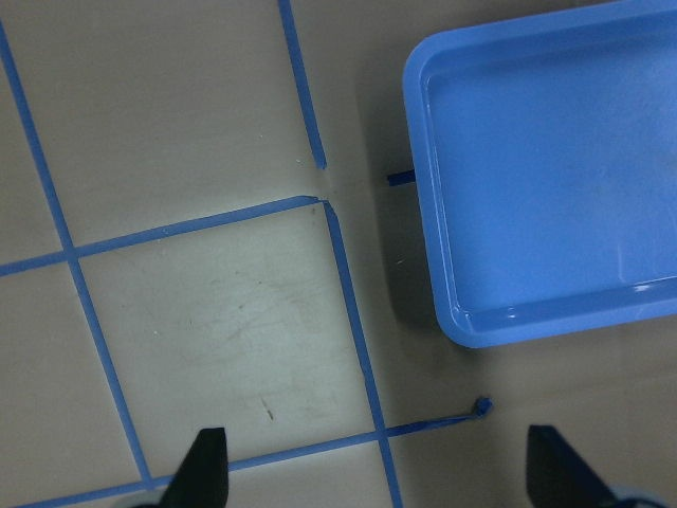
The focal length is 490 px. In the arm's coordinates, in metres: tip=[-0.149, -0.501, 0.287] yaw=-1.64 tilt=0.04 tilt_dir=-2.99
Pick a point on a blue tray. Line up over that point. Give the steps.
Blue tray: at (542, 116)
Going straight down, the gripper lands at: (354, 270)
Gap right in the image ≈ 0.165 m
Gap up in the image ≈ 0.133 m
Image right, in the arm's axes = (cos(yaw), sin(yaw)) = (cos(-1.64), sin(-1.64)) = (-0.069, -0.998)
Image up, in the arm's axes = (-sin(yaw), cos(yaw)) = (0.998, -0.069)
Move = gap right * image right + gap up * image up = 0.165 * (-0.069, -0.998) + 0.133 * (0.998, -0.069) = (0.121, -0.174) m
Goal = tip + move = (-0.149, -0.501) + (0.121, -0.174) = (-0.028, -0.675) m
Length of the move = sqrt(0.121^2 + (-0.174)^2) = 0.212 m
Already lined up (within 0.02 m)? 0.212 >= 0.02, so no
